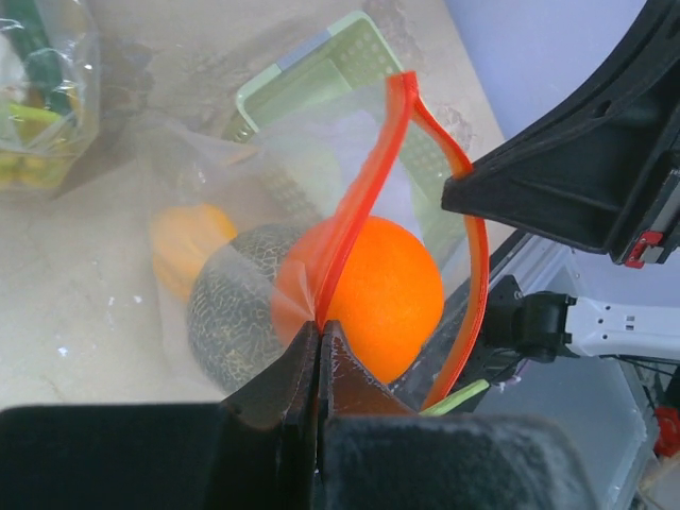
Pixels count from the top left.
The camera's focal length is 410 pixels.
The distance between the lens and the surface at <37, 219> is 34.8 centimeters.
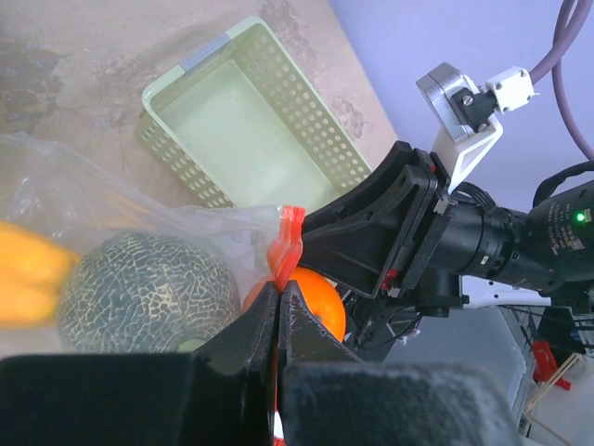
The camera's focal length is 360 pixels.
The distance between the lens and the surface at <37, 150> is 35.0 centimeters.
